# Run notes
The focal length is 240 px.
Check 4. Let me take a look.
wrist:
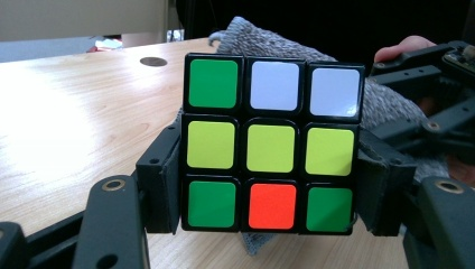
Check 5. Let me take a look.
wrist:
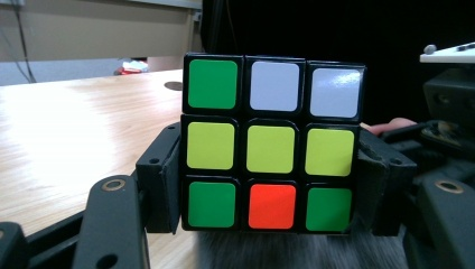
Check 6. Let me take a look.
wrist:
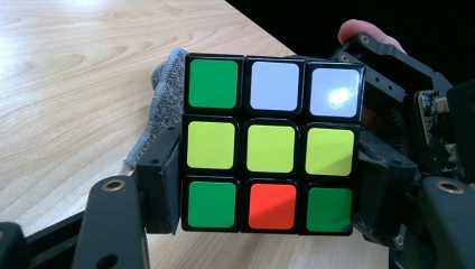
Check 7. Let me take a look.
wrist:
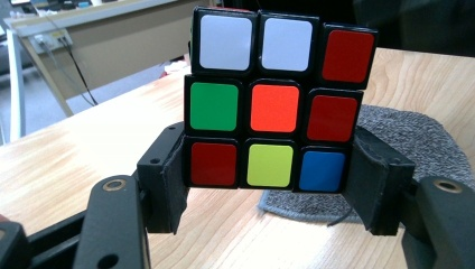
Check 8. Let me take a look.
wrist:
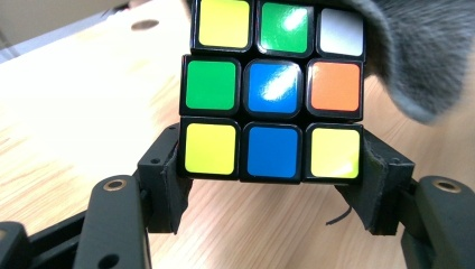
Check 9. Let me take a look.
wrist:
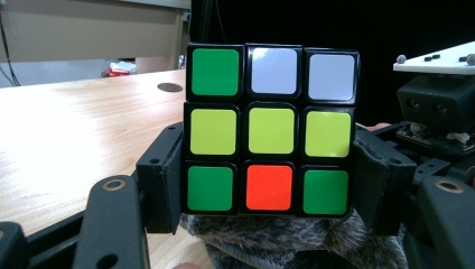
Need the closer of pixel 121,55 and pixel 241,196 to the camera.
pixel 241,196

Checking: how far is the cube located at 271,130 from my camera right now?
8.4 centimeters

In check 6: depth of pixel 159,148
8.3 centimeters

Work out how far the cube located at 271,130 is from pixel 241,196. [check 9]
2.5 centimeters

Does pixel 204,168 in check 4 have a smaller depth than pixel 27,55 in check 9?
yes

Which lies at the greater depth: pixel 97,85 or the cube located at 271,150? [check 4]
pixel 97,85

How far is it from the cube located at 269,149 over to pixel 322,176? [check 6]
2.0 centimeters

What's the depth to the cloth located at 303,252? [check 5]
21.0 centimeters

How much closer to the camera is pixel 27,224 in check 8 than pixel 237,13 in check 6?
33.3 centimeters

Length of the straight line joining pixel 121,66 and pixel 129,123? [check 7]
128.9 centimeters

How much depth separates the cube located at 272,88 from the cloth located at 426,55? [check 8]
2.3 centimeters

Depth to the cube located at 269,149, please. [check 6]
8.4 centimeters

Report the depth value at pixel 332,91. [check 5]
8.2 centimeters

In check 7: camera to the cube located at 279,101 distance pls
8.2 centimeters

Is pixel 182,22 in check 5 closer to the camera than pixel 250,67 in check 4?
no

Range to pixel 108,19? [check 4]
148.5 centimeters

